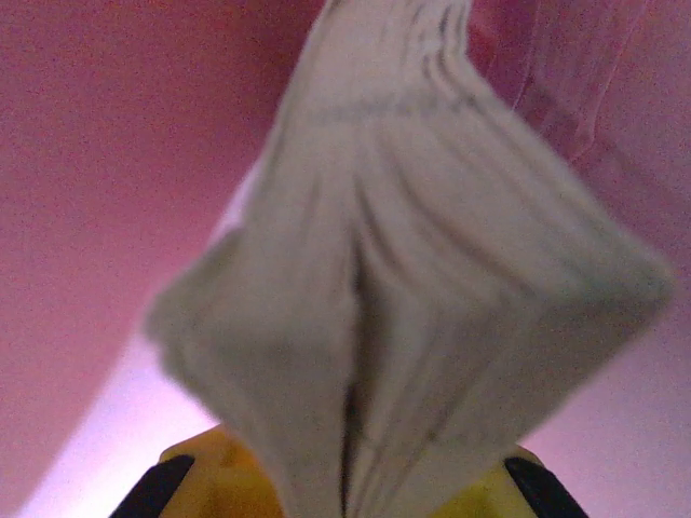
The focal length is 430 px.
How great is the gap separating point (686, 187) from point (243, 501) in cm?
10.8

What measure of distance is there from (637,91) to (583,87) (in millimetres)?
14

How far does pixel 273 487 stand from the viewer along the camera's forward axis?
2.32 inches

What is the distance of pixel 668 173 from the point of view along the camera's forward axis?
9.5 cm

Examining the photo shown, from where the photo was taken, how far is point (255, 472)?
6.1cm

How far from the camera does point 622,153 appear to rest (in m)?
0.103

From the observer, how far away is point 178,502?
0.053 metres

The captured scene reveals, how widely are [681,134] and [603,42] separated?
1.18 inches

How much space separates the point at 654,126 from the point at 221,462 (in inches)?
4.44

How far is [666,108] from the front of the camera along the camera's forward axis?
9.4cm

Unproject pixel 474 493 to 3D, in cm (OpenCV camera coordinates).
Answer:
(1.8, 3.2, 5.7)

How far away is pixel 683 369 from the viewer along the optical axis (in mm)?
140

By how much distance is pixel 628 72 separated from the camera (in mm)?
100

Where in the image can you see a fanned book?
[410,271]

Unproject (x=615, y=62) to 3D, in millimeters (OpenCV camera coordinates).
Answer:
(66, -48, 102)
